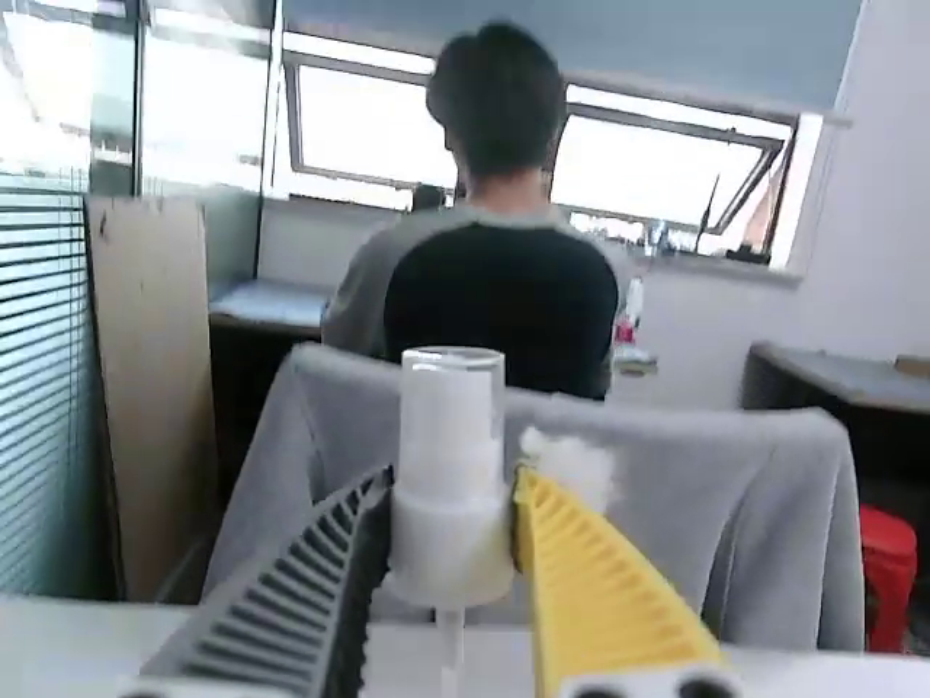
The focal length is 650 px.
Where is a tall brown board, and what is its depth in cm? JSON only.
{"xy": [143, 240], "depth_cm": 120.5}
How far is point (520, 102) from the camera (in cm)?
78.1
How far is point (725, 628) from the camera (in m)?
0.573
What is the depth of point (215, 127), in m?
1.556
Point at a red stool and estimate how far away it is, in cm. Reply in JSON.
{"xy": [890, 541], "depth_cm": 147.8}
